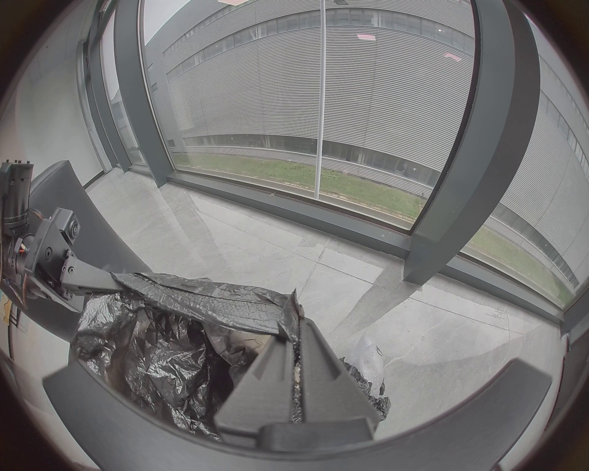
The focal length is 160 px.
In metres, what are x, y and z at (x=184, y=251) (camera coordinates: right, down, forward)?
(-0.368, 0.053, 0.472)

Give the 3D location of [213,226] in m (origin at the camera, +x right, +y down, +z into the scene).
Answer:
(-0.293, -0.034, 0.542)

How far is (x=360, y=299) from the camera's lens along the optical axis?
348 mm

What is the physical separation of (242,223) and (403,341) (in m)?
0.580

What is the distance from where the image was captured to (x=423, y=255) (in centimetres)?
32.5

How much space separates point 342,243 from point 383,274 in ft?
0.475

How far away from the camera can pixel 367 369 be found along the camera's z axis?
0.216 m

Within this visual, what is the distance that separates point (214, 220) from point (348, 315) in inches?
21.21

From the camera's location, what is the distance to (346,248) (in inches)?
17.50

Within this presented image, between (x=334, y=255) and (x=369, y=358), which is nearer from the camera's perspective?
(x=369, y=358)

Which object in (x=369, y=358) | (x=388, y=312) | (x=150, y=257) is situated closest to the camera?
(x=369, y=358)

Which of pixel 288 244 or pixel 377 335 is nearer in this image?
pixel 377 335

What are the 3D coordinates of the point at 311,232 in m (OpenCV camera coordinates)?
(0.058, -0.011, 0.494)

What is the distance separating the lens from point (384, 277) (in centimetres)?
37.6

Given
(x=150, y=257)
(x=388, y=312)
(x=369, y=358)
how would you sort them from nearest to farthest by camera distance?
(x=369, y=358), (x=388, y=312), (x=150, y=257)

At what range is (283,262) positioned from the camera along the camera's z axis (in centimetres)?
43.4

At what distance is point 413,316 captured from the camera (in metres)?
0.301

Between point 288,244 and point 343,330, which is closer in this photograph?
point 343,330

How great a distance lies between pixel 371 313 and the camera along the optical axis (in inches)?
12.74

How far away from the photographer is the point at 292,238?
0.486 m

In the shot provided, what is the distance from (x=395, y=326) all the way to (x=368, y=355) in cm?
12.0

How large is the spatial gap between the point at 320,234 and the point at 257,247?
0.195 metres

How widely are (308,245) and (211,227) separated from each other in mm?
354
